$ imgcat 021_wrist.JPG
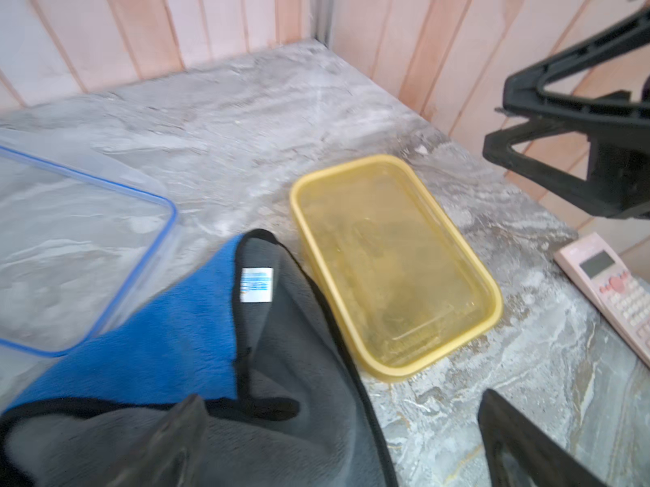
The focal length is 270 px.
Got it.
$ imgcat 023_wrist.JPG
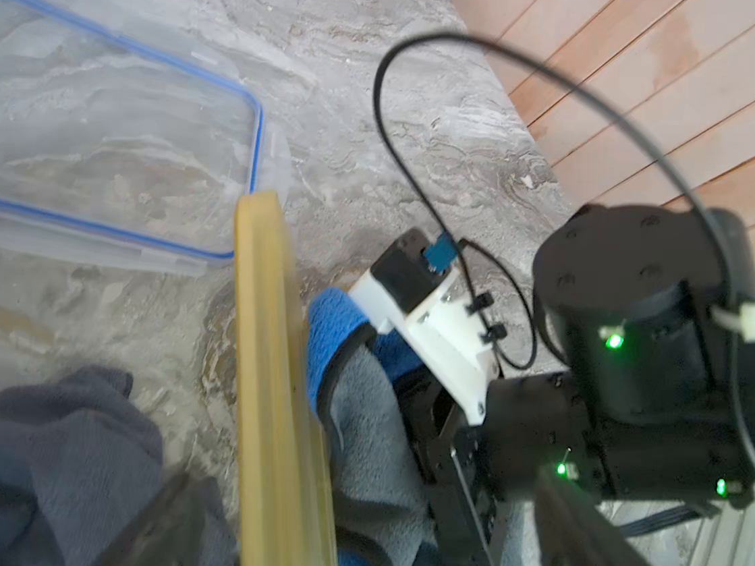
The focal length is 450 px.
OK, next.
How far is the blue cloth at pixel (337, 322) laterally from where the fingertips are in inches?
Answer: left by 0.6
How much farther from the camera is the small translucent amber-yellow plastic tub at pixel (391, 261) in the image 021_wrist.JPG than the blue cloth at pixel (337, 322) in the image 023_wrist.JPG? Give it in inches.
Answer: 2.9
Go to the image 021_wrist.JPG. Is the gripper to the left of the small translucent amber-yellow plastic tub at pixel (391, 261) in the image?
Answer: yes
